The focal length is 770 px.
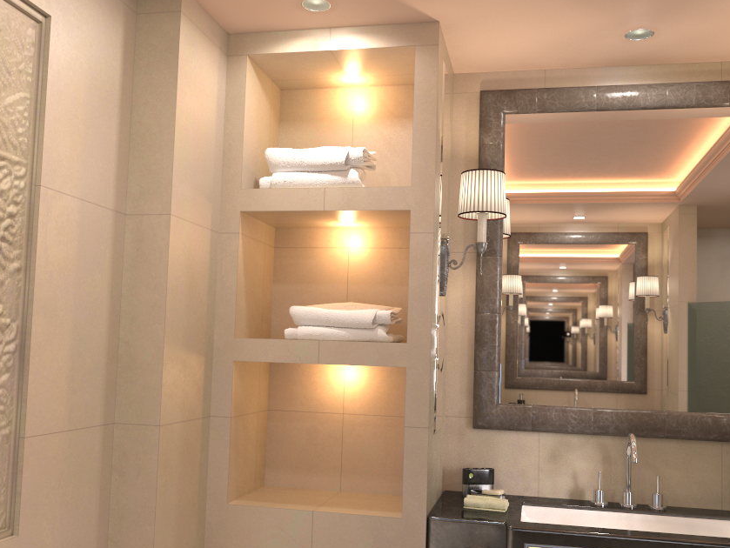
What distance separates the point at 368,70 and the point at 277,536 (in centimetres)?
169

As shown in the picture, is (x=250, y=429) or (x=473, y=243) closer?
(x=250, y=429)

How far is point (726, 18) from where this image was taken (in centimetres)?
254

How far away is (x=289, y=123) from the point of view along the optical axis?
311 cm

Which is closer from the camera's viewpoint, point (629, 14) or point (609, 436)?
point (629, 14)

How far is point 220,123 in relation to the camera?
2.73 metres

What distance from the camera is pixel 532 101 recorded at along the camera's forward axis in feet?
9.82

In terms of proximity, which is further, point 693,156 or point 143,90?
point 693,156

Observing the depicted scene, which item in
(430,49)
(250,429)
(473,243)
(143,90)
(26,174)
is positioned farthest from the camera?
(473,243)

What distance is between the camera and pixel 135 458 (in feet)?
7.56

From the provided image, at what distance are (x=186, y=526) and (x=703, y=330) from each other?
76.1 inches

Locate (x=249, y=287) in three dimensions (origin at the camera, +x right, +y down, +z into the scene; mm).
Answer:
(-420, 49, 2802)

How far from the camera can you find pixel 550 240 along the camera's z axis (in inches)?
116

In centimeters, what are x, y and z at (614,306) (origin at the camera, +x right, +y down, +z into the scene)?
(93, 12, 287)

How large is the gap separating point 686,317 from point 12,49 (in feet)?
7.68

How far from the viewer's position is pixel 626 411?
2813 mm

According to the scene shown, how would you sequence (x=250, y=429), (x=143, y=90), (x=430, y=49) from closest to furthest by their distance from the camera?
(x=143, y=90), (x=430, y=49), (x=250, y=429)

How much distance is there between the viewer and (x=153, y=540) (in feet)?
7.43

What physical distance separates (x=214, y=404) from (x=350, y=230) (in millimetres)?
850

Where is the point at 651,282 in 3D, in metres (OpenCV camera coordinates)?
(1.06, 0.03, 2.85)

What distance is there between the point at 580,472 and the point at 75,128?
2.09 metres

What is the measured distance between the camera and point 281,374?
3.01 m

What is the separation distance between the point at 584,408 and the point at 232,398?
1285 millimetres
